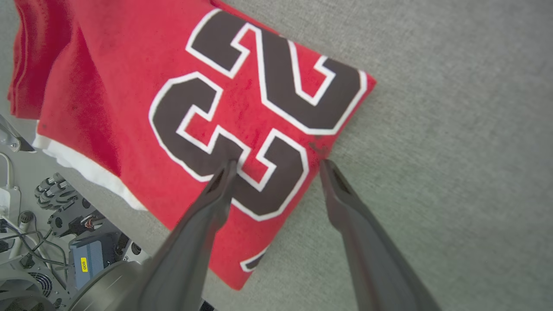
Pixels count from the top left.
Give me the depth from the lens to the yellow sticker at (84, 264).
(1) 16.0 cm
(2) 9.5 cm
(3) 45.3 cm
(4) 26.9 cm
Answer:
(3) 45.3 cm
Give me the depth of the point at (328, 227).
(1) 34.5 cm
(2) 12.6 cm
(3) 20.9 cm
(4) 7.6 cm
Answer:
(2) 12.6 cm
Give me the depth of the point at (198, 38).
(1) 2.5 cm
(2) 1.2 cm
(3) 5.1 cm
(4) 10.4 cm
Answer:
(4) 10.4 cm
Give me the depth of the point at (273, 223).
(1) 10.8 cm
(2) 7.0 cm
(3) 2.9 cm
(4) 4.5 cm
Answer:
(1) 10.8 cm
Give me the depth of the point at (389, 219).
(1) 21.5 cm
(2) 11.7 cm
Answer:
(2) 11.7 cm
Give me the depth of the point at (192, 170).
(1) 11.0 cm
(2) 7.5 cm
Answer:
(1) 11.0 cm
